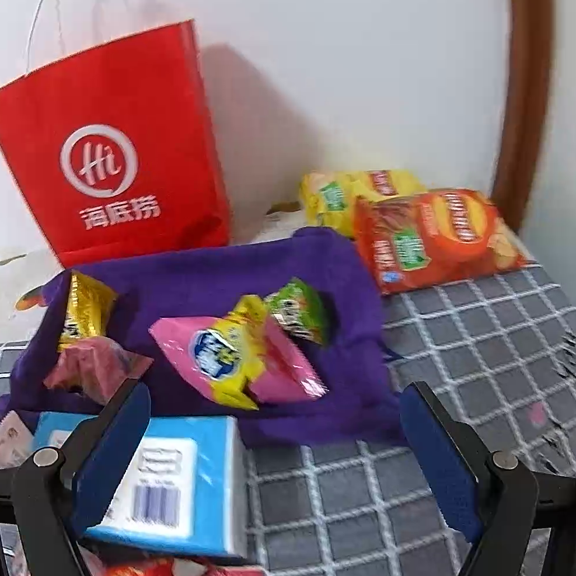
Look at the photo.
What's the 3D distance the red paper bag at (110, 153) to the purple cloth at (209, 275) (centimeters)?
Estimated: 16.7 cm.
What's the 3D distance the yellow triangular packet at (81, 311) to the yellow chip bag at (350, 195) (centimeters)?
Estimated: 32.2 cm.
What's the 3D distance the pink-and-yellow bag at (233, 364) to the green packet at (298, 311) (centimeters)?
Estimated: 7.7 cm.
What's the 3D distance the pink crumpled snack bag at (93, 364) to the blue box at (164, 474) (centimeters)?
Estimated: 12.2 cm.
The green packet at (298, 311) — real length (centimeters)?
I'd guess 6.2 cm.
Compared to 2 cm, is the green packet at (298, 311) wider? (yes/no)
yes
